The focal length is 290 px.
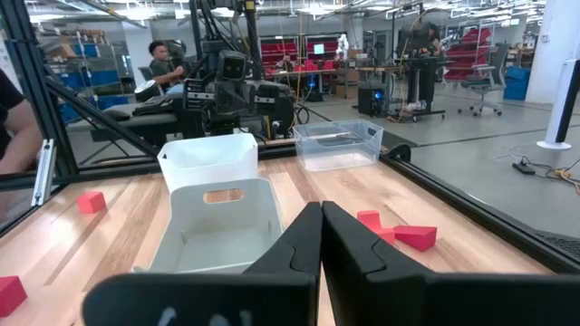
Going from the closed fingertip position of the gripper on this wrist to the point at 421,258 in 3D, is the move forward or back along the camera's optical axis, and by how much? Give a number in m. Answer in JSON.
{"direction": "forward", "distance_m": 0.257}

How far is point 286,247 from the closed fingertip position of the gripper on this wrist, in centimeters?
4.2

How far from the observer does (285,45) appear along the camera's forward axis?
14.433 ft

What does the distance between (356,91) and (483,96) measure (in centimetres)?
206.5

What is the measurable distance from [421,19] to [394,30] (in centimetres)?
41.0

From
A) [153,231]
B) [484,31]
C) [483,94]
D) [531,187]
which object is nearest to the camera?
[153,231]

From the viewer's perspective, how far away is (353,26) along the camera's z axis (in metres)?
4.52

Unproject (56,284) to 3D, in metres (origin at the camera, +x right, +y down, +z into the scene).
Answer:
(-0.289, 0.147, 0.354)

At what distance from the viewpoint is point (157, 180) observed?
2.170 ft

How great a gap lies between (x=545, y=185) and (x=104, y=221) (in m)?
2.98

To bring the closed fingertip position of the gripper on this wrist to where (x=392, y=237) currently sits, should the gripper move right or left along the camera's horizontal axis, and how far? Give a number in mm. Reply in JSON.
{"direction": "right", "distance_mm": 118}

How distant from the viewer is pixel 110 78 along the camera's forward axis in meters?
4.17

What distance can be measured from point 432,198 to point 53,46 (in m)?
4.92

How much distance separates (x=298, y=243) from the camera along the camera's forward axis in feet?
0.23

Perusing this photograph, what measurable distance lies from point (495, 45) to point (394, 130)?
7.266ft

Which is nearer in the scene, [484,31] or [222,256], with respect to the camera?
[222,256]

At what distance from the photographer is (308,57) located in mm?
4588

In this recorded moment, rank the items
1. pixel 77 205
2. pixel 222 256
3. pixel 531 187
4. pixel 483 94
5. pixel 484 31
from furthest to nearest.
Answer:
1. pixel 483 94
2. pixel 484 31
3. pixel 531 187
4. pixel 77 205
5. pixel 222 256

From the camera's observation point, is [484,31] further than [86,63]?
Yes

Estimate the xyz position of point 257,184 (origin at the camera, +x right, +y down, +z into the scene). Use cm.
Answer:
(-5.2, 2.9, 42.5)

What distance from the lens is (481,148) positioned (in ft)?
10.68

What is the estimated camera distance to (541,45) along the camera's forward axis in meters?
4.32

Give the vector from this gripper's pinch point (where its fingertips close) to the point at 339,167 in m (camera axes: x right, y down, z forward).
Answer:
(0.093, -0.011, 0.562)

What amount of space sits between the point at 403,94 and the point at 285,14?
2.24 m

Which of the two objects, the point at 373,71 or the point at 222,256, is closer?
the point at 222,256

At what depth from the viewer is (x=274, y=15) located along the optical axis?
4266mm

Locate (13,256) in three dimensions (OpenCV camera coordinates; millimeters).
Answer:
(-398, 131, 412)
